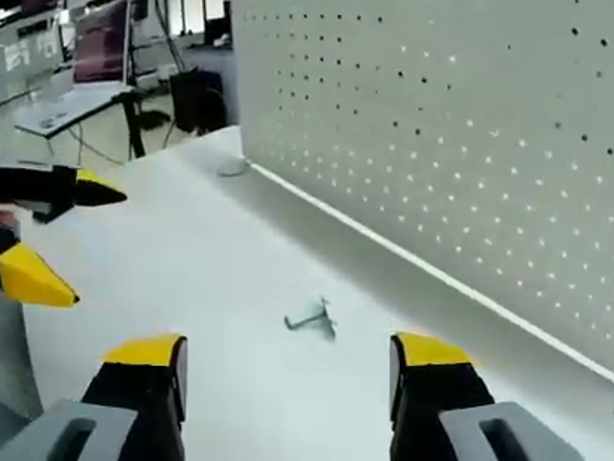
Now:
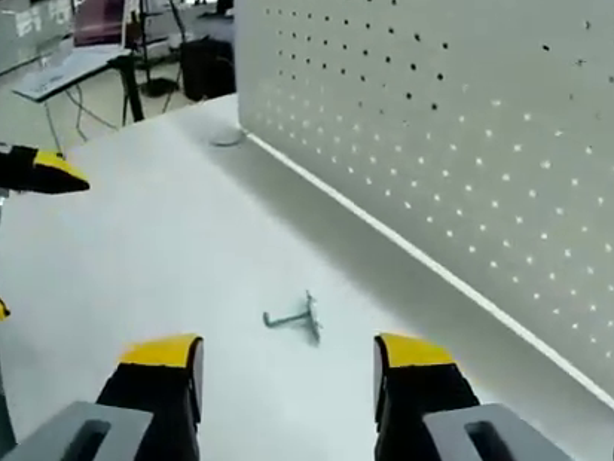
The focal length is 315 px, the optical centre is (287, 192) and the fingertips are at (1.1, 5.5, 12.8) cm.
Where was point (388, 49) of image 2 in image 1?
[377, 84]
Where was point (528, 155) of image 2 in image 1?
[504, 165]
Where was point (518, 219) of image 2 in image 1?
[496, 219]
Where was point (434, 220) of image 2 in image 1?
[424, 228]
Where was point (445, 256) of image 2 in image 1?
[435, 258]
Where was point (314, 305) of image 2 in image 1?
[327, 306]
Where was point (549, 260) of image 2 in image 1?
[526, 251]
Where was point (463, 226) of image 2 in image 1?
[448, 231]
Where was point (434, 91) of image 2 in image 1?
[418, 118]
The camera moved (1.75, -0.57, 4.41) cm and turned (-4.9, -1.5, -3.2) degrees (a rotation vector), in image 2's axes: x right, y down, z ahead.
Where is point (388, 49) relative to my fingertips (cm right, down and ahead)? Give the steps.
Same point in image 1: (377, 84)
Lens distortion: too large to triangulate
Depth by eye ≈ 23.8 cm
Right of the camera ≈ 8.6 cm
Down from the camera ≈ -12.2 cm
From the fingertips = (right, down, depth) − fingertips = (8.6, -12.2, 23.8) − (1.1, 5.5, 12.8) = (7.5, -17.7, 11.0) cm
Between the fingers? no
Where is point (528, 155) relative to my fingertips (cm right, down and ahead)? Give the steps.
Same point in image 1: (504, 165)
Lens distortion: too large to triangulate
Depth by eye ≈ 17.4 cm
Right of the camera ≈ 17.1 cm
Down from the camera ≈ -2.7 cm
From the fingertips = (right, down, depth) − fingertips = (17.1, -2.7, 17.4) − (1.1, 5.5, 12.8) = (16.0, -8.2, 4.6) cm
Between the fingers? no
